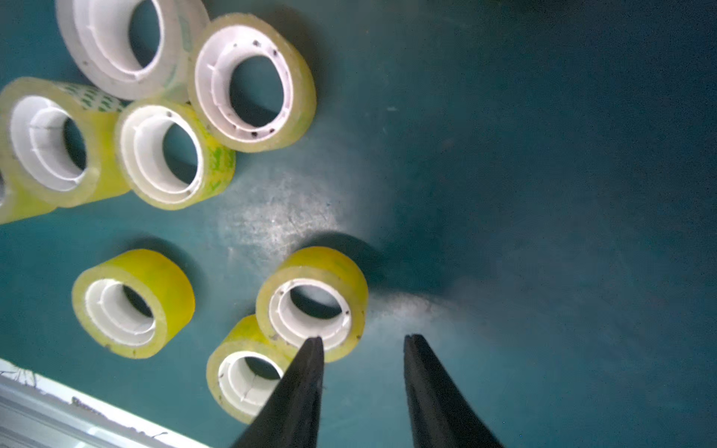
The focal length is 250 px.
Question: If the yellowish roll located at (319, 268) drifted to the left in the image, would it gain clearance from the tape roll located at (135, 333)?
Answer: no

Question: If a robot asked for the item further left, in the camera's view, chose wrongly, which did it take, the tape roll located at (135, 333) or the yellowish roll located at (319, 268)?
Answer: the yellowish roll

